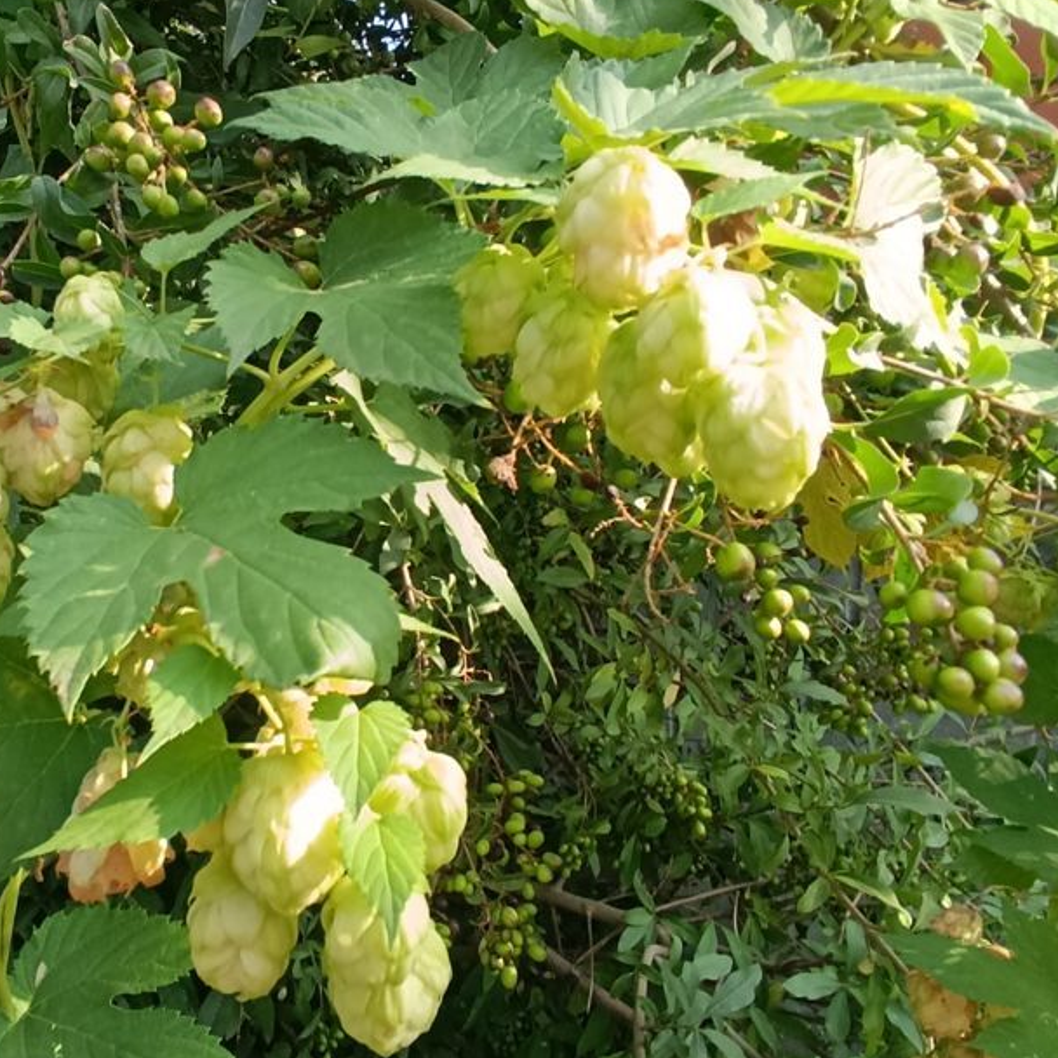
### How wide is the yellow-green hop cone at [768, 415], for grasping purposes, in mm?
25 mm.

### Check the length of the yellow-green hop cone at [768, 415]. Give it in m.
0.040 m.

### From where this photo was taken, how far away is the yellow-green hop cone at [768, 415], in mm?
278 mm.

